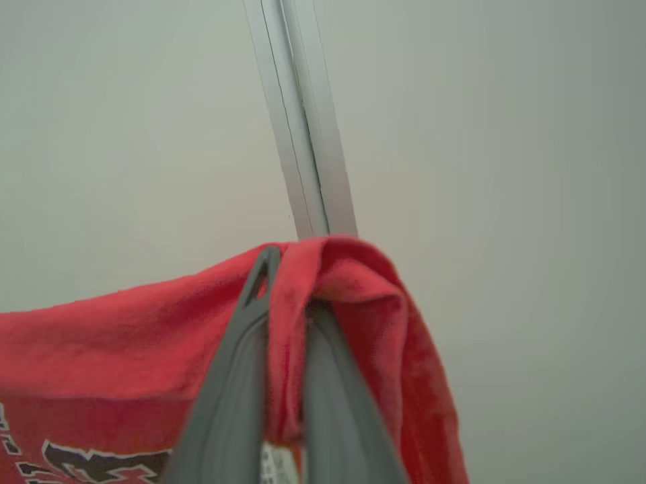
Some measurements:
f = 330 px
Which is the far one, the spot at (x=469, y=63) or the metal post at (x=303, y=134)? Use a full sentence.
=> In terms of distance to the camera, between the spot at (x=469, y=63) and the metal post at (x=303, y=134) the larger belongs to the metal post at (x=303, y=134).
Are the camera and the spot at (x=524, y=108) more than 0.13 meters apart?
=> yes
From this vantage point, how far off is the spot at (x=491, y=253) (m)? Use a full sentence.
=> Looking through the camera, the spot at (x=491, y=253) is about 0.358 meters away.
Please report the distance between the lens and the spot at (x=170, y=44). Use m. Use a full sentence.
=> The photo places the spot at (x=170, y=44) at a depth of 0.388 meters.
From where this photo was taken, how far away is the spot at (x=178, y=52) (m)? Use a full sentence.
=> Looking through the camera, the spot at (x=178, y=52) is about 0.389 meters away.
